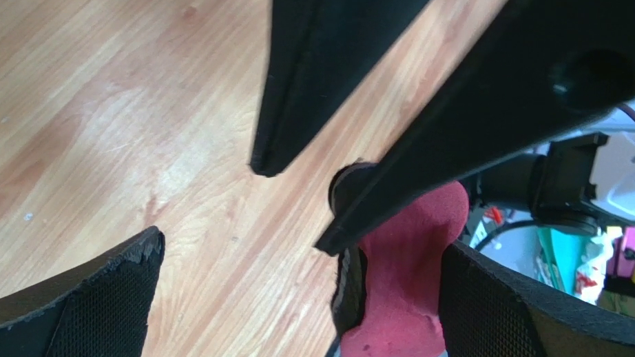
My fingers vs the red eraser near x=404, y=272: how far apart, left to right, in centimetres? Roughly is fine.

For the red eraser near x=404, y=272: 3 cm to the right.

